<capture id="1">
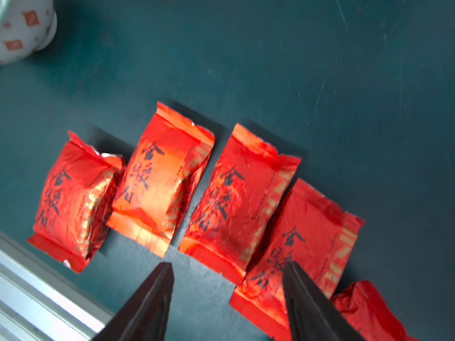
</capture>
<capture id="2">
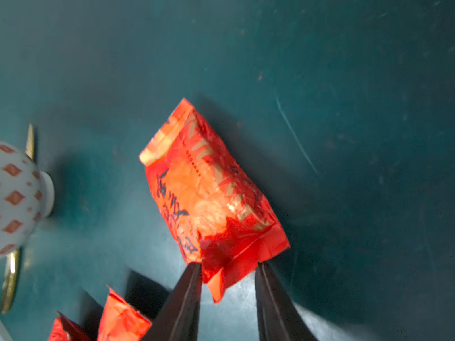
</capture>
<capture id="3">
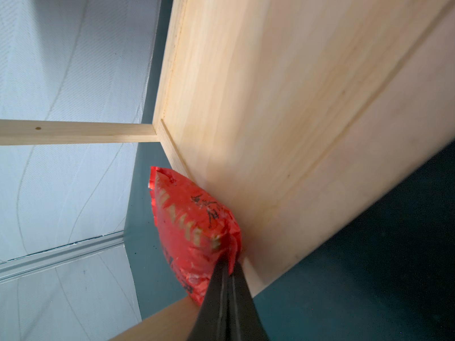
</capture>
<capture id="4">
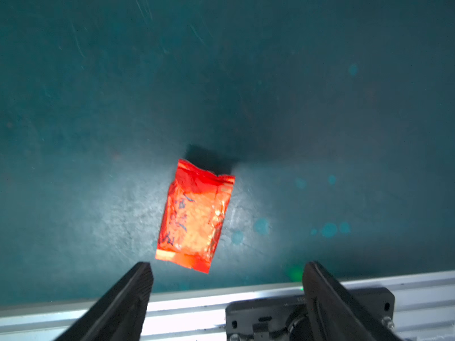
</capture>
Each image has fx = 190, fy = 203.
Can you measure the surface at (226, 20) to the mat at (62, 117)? 0.174 m
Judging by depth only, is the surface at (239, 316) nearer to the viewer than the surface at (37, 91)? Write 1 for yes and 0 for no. 0
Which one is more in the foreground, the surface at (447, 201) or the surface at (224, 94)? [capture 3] The surface at (447, 201)
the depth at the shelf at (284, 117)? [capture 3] 0.089 m
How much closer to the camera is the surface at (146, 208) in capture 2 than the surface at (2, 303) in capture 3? 0.254 m
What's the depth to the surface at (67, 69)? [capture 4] 0.167 m
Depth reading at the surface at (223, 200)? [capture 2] 0.090 m
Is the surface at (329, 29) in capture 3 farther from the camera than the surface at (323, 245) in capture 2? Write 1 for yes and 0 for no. 0
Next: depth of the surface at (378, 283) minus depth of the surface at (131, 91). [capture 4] 0.062 m
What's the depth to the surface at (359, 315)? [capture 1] 0.132 m
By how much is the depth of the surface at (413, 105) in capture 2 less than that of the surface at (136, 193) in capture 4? 0.097 m
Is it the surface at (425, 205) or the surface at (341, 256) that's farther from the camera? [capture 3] The surface at (341, 256)
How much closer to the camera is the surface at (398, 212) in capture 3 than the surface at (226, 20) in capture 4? 0.095 m
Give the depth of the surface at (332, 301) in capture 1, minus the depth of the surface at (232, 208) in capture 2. 0.052 m
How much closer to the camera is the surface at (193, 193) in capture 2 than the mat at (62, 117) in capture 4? 0.076 m
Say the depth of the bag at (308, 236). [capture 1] 0.138 m
